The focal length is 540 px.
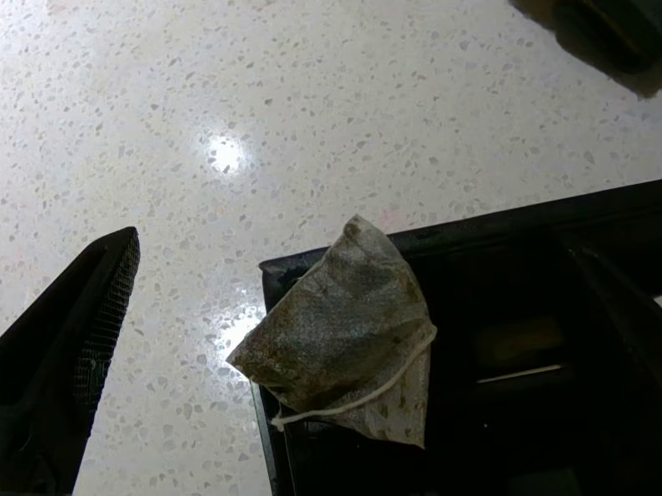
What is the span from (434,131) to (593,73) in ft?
0.24

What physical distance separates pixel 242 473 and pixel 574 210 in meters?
0.15

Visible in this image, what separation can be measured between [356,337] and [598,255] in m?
0.05

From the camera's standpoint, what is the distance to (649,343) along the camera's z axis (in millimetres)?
87

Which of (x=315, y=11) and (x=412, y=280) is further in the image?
(x=315, y=11)

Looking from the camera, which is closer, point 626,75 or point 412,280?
point 412,280

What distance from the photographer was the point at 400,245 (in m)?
0.13

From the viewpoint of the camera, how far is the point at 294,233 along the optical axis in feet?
0.76

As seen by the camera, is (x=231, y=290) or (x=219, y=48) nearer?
(x=231, y=290)

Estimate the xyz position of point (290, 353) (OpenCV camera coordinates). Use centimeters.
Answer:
(-0.9, 2.3, 11.5)

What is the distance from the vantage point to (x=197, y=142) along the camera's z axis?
25.6 cm

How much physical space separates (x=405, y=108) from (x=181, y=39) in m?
0.13

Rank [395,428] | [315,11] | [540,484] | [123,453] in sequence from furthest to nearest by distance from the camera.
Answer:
[315,11] > [123,453] > [540,484] > [395,428]

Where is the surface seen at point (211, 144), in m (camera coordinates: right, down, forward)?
(-0.059, -0.050, 0.255)

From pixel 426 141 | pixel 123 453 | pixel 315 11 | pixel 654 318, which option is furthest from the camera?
pixel 315 11

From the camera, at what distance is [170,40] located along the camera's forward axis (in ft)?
0.93

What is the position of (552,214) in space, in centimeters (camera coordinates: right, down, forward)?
(5.2, -0.8, 13.0)

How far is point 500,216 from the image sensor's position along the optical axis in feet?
0.43

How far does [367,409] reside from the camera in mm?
115

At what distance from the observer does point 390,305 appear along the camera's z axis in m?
0.12

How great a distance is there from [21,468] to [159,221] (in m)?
0.18

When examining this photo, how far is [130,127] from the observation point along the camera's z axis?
0.26 m

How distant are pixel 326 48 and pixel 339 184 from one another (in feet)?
0.25
